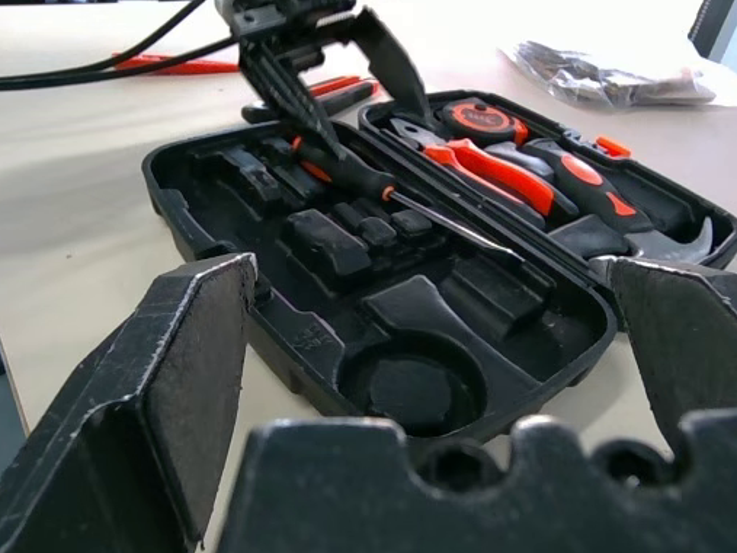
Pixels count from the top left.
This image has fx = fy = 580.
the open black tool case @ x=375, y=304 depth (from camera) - 9.5 inches
